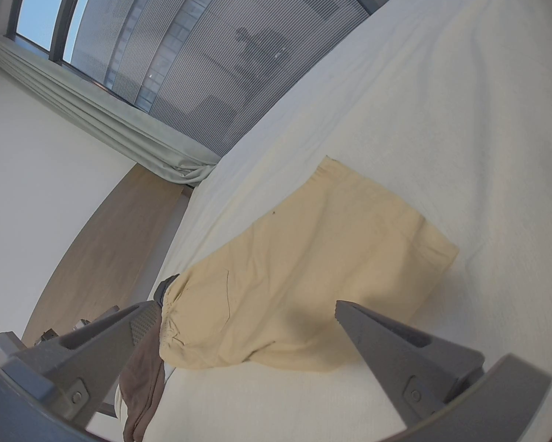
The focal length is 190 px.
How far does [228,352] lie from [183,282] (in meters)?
0.223

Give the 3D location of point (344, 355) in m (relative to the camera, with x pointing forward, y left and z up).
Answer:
(0.148, -0.063, -0.117)

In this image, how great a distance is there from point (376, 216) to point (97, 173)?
1417mm

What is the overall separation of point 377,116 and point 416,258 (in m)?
0.234

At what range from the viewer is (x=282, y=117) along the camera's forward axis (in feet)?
2.126

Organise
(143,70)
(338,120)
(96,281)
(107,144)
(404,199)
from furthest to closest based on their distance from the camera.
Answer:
1. (107,144)
2. (143,70)
3. (96,281)
4. (338,120)
5. (404,199)

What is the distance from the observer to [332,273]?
7.39 inches

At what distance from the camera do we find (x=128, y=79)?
804mm

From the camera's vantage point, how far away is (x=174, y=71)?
826 millimetres

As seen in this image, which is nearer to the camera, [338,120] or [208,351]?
[208,351]

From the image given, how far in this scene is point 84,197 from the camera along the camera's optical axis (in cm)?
76.4

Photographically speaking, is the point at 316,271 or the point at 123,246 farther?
the point at 123,246

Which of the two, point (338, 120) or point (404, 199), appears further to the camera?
point (338, 120)

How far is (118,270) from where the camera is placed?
753mm

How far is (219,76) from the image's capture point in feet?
2.896

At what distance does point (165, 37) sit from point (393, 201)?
1.324m

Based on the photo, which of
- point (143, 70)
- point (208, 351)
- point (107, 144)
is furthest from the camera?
point (107, 144)

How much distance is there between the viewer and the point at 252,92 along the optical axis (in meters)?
0.966

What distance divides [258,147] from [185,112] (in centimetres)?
74.4

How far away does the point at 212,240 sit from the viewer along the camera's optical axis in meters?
0.524

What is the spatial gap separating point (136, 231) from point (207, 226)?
61.5 centimetres

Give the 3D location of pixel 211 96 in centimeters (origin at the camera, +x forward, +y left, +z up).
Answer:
(96.3, 36.6, 74.6)

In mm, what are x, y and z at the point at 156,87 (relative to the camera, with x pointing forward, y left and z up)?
(876, 717, 832)
